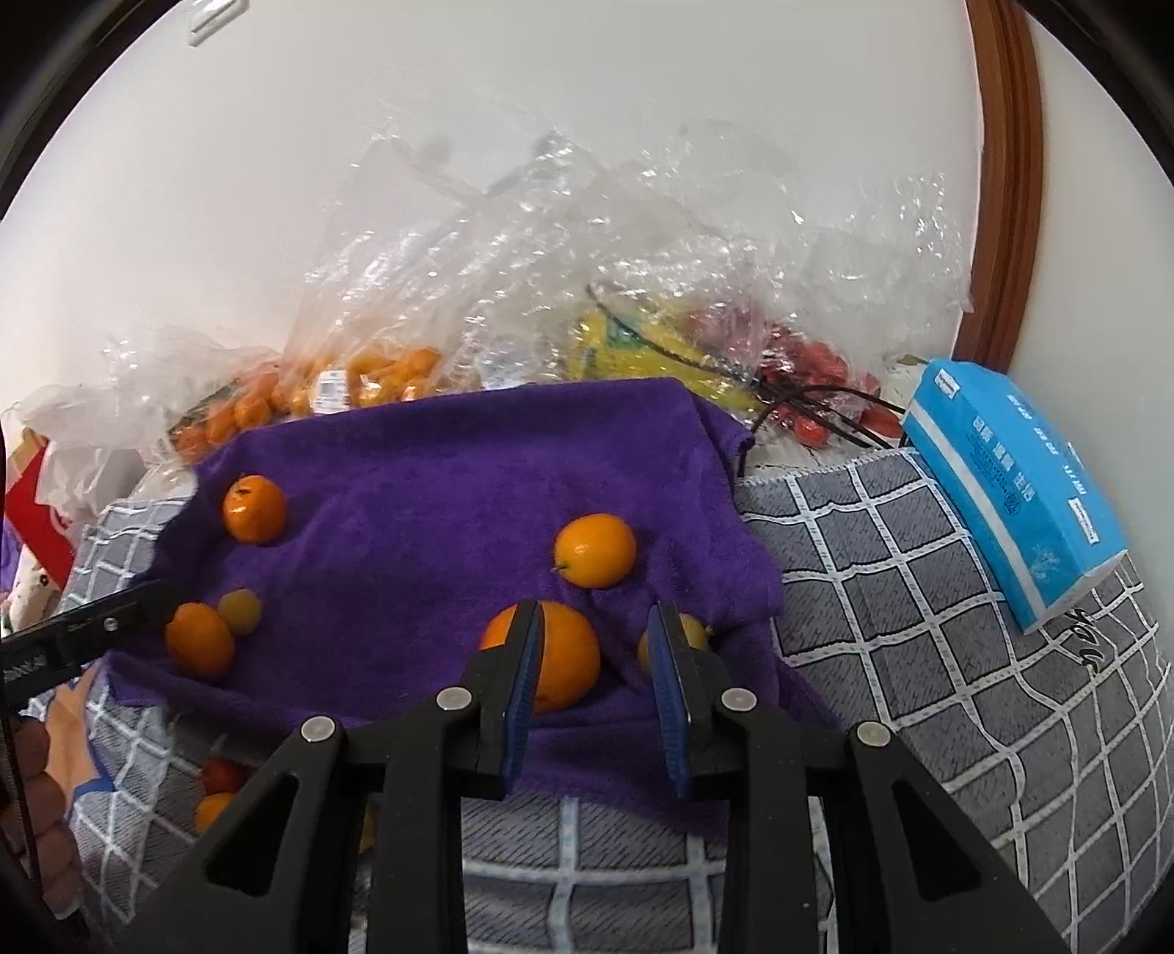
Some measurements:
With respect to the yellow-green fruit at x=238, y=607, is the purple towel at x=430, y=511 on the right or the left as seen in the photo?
right
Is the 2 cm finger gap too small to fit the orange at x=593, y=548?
yes
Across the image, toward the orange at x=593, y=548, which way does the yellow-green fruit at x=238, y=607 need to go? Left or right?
right
